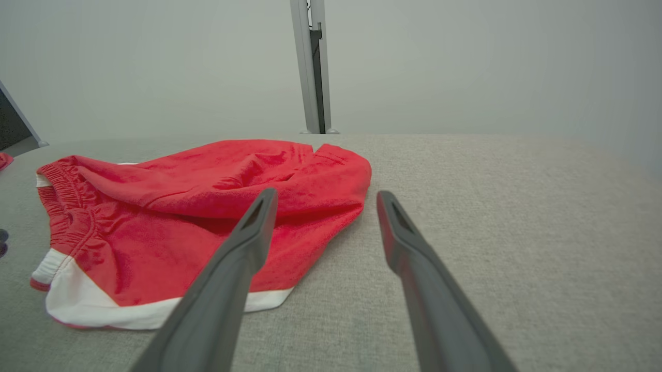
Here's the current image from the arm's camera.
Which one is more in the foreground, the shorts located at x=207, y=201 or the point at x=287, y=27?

shorts located at x=207, y=201

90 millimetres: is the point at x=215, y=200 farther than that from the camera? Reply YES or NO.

YES.

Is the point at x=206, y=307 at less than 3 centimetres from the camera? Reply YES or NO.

NO.

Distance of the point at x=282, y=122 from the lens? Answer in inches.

28.1

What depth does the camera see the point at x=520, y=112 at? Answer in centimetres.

61.9

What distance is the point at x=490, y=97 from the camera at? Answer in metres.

0.612

